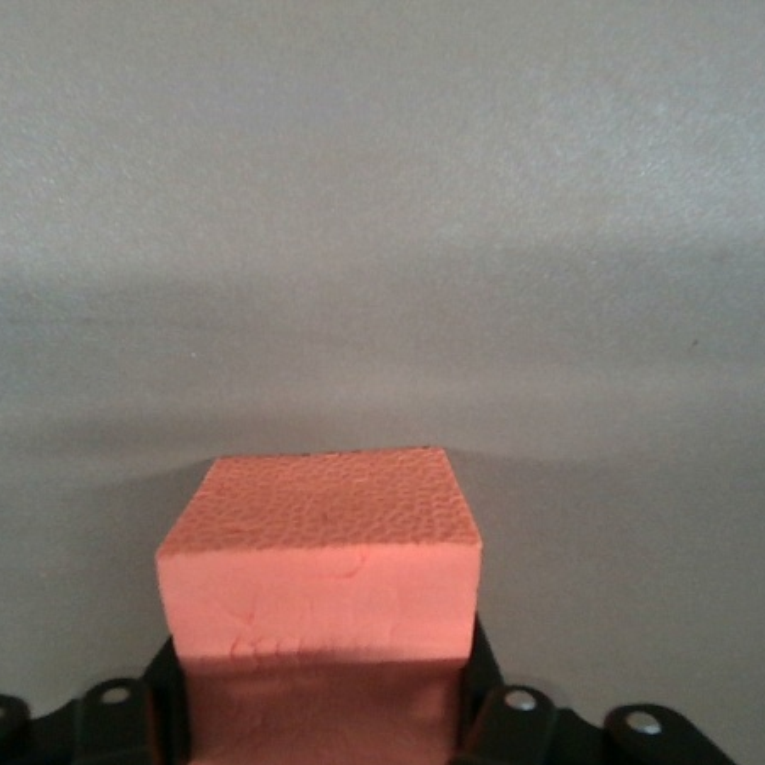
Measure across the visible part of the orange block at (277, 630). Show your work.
Actual size ~ 5.7 cm
Opposite edges: (172, 630), (470, 630)
Size in pixels = 470 - 172 = 298 px
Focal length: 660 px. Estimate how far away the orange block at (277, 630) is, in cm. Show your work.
Distance = focal length * actual size / size in pixels = 660 * 5.7 / 298 = 12.6 cm
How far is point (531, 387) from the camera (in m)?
0.17
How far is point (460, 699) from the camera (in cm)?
13.2
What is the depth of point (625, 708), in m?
0.11
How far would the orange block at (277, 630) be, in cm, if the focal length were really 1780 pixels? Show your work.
Distance = focal length * actual size / size in pixels = 1780 * 5.7 / 298 = 34.0 cm
